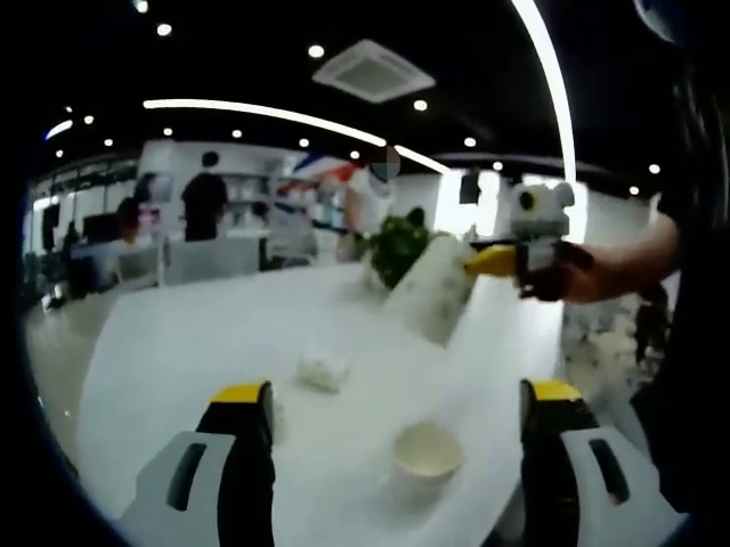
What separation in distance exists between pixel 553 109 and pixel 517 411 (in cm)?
364.2

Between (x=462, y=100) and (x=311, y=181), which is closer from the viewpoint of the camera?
(x=462, y=100)

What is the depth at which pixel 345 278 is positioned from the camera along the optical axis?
113.9cm

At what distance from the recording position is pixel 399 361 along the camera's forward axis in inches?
20.79

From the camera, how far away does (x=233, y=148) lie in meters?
3.582

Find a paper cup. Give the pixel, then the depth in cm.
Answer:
(427, 454), 20.1 cm

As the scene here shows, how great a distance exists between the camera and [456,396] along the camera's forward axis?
42.2 centimetres

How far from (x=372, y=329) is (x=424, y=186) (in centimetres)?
561.0

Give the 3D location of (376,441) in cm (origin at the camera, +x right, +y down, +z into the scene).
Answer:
(-2.0, 23.9, 30.3)

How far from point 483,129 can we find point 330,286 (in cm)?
398.2

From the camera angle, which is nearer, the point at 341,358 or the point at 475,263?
the point at 475,263

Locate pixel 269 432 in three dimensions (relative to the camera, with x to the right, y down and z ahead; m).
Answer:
(-0.050, 0.063, 0.078)

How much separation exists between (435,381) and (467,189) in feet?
7.135

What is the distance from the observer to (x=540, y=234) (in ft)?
0.796

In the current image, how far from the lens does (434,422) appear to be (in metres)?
0.350

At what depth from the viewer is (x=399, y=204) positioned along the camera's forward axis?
6.085 meters

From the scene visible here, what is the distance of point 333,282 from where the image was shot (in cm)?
107.1

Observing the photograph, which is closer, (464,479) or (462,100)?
(464,479)
